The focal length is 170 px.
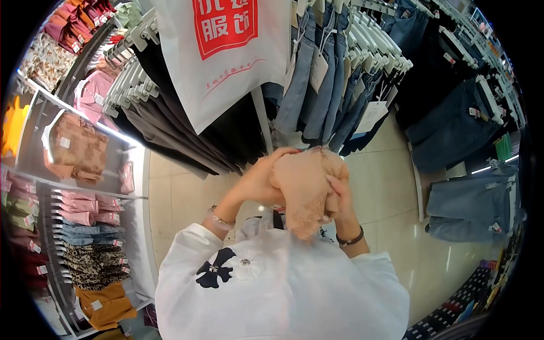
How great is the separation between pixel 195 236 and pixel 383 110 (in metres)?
0.58

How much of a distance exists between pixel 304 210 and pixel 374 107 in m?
0.37

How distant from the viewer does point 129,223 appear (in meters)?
1.25

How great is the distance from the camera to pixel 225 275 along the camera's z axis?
0.658ft

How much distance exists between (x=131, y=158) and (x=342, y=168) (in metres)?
1.85

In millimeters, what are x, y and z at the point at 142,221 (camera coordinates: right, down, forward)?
(-1135, 484, 1238)

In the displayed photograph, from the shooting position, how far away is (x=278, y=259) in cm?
25.6

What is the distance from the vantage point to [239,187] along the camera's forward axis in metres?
0.31

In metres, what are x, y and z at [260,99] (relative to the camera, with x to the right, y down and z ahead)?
(-0.022, -0.249, 0.593)

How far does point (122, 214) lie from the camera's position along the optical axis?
4.192 feet

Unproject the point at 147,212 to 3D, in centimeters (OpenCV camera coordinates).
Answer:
(-110.7, 40.8, 131.6)

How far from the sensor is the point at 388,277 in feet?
0.63

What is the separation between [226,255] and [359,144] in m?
0.59

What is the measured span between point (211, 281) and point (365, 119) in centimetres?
51.5

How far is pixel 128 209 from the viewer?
1.27 m

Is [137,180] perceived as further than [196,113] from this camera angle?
Yes

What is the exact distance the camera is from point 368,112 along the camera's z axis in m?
0.40

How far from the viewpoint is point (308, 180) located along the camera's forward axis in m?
0.23

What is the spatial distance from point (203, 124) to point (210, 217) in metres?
0.20
